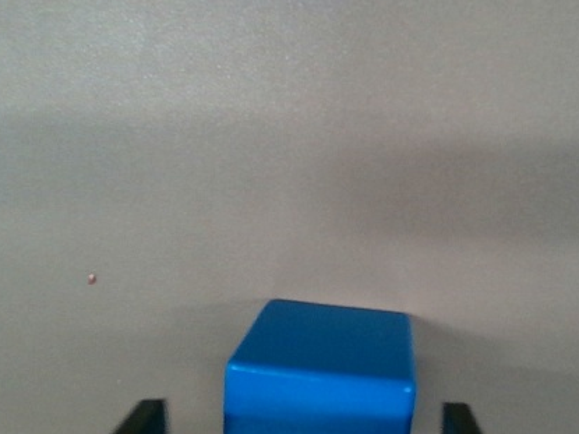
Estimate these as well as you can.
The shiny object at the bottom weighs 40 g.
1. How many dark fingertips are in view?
Two
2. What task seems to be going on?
Picking up a blue block
3. Could you estimate how far the blue block located at <318, 419> is from the fingertips of the gripper? Report lengths in cm.
3.3
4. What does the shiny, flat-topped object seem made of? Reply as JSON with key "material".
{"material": "plastic"}
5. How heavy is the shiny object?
40 g
